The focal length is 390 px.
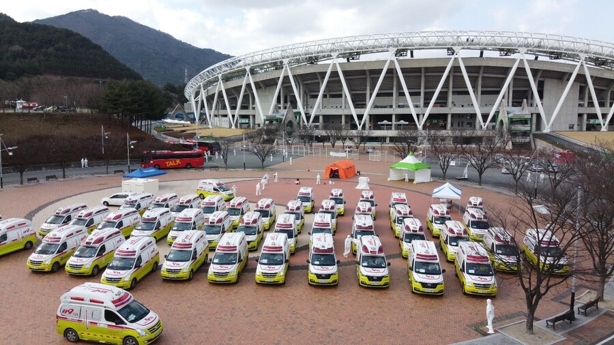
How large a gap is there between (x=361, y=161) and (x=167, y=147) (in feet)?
96.5

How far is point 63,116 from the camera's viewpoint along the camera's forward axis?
6184 centimetres

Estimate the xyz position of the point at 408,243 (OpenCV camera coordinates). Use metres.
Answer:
(4.77, 3.36, 18.19)

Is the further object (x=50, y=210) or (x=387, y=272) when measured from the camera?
(x=50, y=210)

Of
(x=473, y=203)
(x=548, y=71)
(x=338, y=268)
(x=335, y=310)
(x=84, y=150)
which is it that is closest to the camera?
(x=335, y=310)

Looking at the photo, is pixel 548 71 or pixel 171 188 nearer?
pixel 171 188

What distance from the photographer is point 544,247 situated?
1500cm

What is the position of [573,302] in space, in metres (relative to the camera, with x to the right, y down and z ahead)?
(8.60, 4.19, 12.47)

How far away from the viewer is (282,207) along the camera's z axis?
91.2ft

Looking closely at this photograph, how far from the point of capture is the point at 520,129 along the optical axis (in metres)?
72.6

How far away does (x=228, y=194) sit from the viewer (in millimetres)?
30250

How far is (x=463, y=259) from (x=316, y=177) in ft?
86.3

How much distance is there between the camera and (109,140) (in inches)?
2151

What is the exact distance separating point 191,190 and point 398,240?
20.4 m

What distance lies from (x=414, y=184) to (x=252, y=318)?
29.1 metres

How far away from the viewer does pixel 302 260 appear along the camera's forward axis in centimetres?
1784

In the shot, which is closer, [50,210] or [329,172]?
[50,210]

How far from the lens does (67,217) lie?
21.3m

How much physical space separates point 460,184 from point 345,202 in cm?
1495

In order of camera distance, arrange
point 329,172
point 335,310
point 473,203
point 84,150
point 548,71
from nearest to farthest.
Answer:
point 335,310 < point 473,203 < point 329,172 < point 84,150 < point 548,71

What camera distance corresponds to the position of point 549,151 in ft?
180

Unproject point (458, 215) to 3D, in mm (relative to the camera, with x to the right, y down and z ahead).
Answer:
(10323, 2959, 26391)

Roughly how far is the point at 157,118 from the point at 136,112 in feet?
23.6
